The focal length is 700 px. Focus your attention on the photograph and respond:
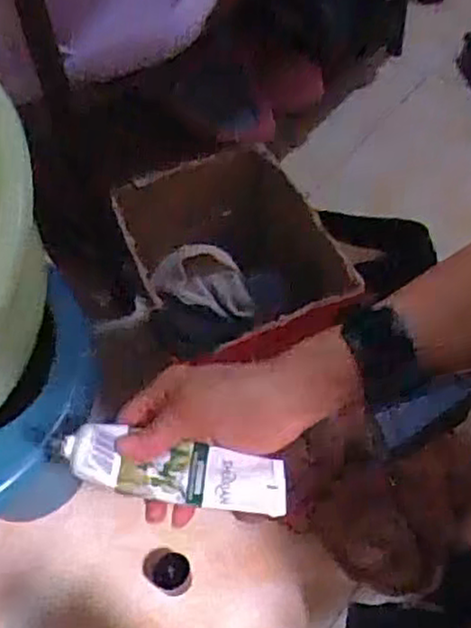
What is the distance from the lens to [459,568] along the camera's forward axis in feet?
1.768

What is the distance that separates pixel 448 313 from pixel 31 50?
375 mm

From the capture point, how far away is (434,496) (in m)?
0.573

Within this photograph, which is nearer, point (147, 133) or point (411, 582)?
point (411, 582)

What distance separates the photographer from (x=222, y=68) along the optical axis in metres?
0.759

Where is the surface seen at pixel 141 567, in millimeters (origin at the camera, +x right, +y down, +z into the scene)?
(-79, 212, 579)

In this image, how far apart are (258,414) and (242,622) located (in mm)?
219

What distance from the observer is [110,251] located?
73.3 cm

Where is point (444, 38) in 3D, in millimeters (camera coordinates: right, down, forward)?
(327, -427, 1126)

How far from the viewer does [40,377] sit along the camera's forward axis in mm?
542

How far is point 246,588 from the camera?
55.2cm

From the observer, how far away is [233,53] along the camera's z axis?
0.744m

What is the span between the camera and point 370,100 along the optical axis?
1.048m

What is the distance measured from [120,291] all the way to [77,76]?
0.789 ft

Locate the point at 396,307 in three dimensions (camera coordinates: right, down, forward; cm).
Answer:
(10.1, -0.4, 43.9)

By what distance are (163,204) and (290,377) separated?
288 mm

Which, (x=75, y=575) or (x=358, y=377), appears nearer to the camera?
(x=358, y=377)

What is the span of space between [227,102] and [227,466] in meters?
0.491

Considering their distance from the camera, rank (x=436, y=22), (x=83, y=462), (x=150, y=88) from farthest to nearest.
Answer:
(x=436, y=22) → (x=150, y=88) → (x=83, y=462)

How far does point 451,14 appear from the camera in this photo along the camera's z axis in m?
1.126

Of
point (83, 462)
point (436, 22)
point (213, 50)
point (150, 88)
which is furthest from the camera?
point (436, 22)

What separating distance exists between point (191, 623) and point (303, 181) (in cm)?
61.0
